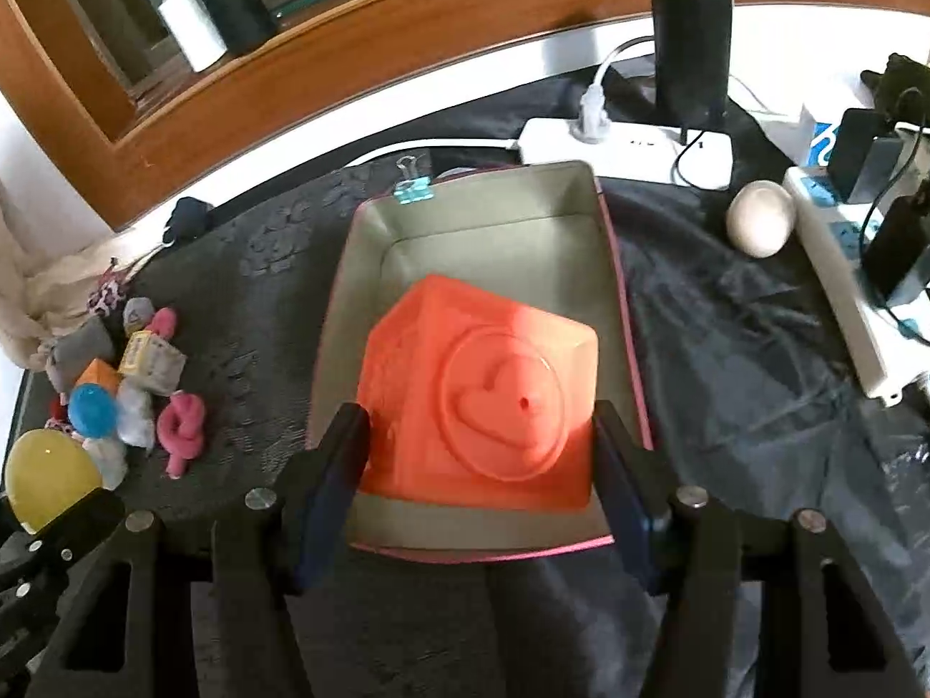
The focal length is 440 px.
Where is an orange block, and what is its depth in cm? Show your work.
Pixel: (476, 385)
Endpoints: (470, 506), (483, 290)
Size in pixels = sqrt((483 - 470)^2 + (506 - 290)^2) = 216 px
Actual size: about 4.9 cm
Distance from the camera = focal length * actual size / size in pixels = 440 * 4.9 / 216 = 10.0 cm
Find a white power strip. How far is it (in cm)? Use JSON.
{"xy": [635, 152], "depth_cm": 32.6}
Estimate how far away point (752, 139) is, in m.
0.331
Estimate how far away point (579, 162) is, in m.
0.291
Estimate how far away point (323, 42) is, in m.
0.386
